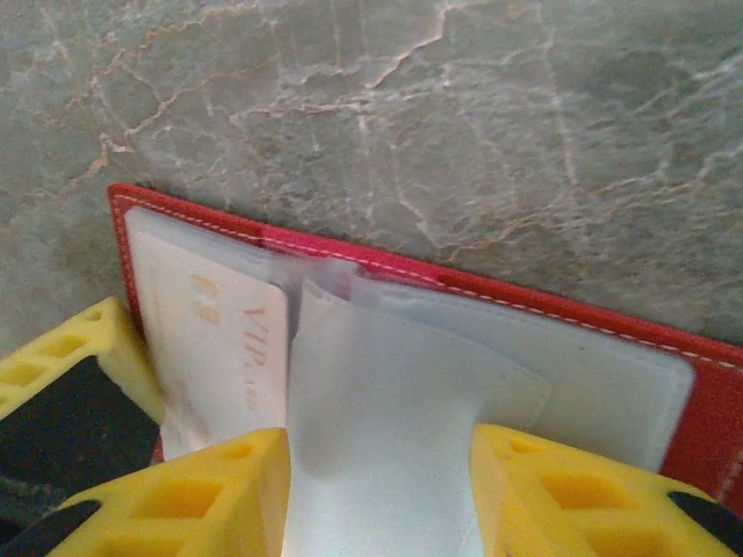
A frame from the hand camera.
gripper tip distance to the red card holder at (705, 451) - 6cm
